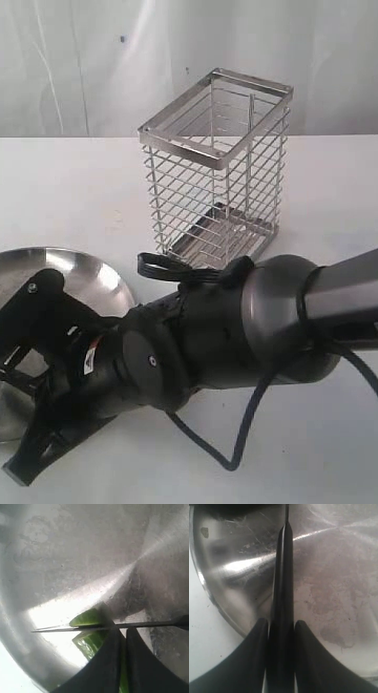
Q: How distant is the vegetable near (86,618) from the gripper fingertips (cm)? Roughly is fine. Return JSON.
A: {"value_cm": 3}
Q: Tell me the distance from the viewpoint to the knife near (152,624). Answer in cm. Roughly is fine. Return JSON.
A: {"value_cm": 16}
